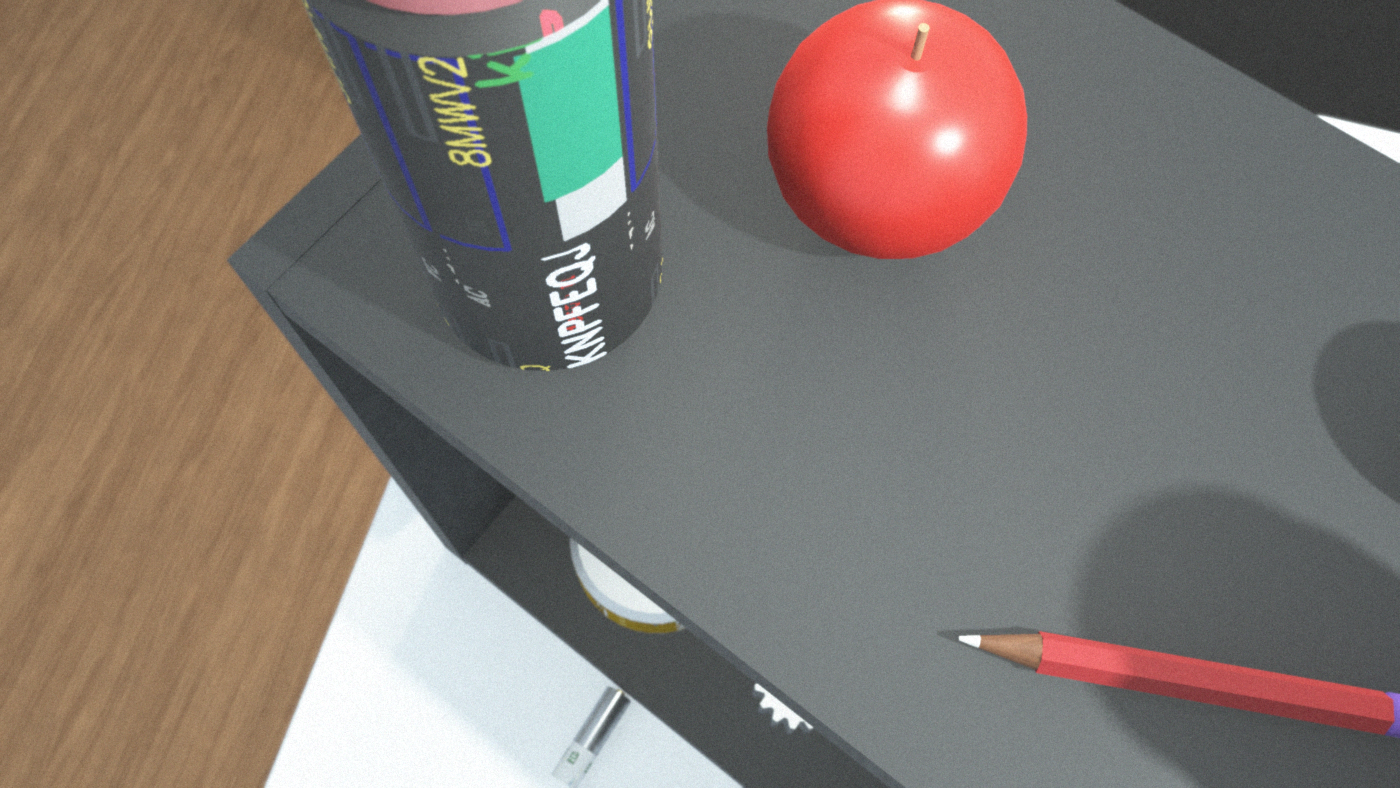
What's the camera's distance to the pencil at [1199, 680]?

approximately 273 millimetres

how far apart the pencil at [1199, 680] and the battery at [591, 737]

approximately 352 millimetres

depth from camera for the battery at [591, 737]

approximately 564 millimetres

Determine the distance from the surface at [623, 592] to the surface at [1254, 71].

approximately 775 millimetres

the depth at the surface at [1103, 97]?

approximately 347 millimetres

